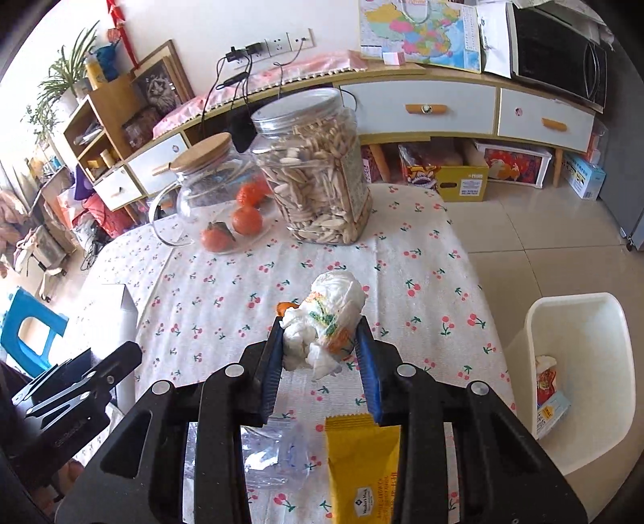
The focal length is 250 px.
which farther the point at (195, 226) vs the point at (127, 351)	The point at (195, 226)
the point at (142, 251) depth from viewpoint	0.371 m
the point at (354, 236) distance from lens	0.263 m
